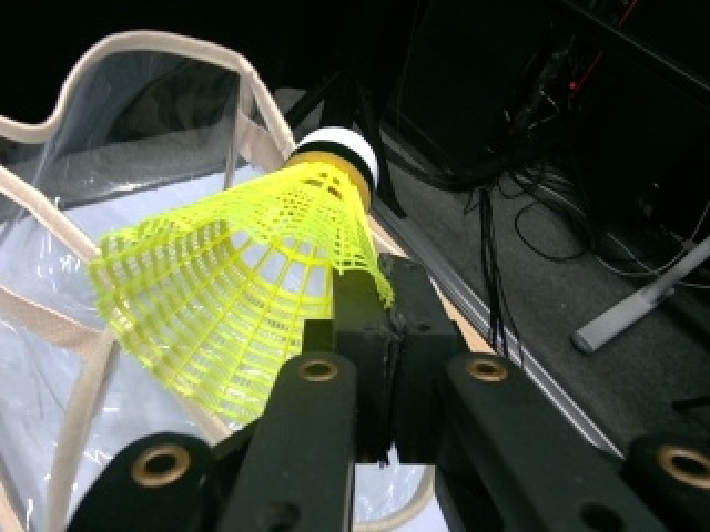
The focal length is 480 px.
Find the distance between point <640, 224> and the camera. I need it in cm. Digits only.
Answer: 178
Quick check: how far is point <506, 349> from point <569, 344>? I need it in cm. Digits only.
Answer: 20
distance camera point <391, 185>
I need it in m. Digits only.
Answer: 1.55
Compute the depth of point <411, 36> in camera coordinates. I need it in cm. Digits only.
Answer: 136
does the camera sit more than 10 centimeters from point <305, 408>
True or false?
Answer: False.
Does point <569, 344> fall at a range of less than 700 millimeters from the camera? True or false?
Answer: False.
